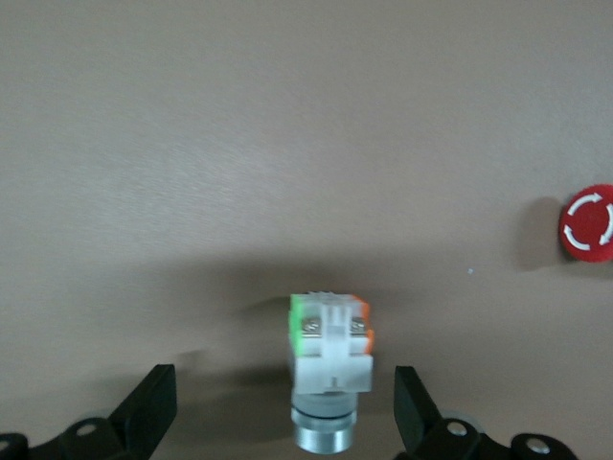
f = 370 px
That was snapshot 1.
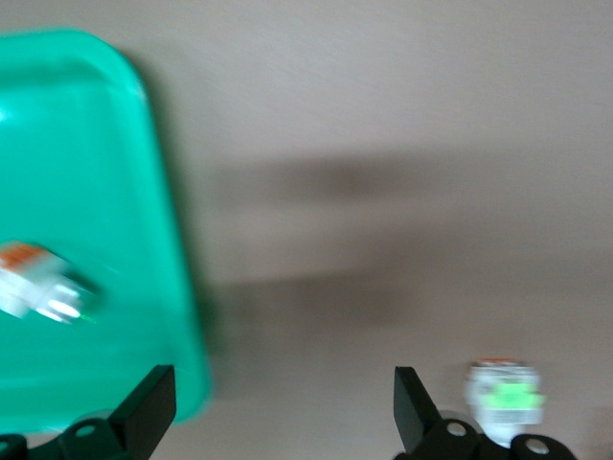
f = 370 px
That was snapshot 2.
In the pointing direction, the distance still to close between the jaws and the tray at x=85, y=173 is 9.6 cm.
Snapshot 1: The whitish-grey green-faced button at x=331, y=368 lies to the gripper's right.
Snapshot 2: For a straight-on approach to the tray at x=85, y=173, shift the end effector 14.3 cm to the left and 9.5 cm up.
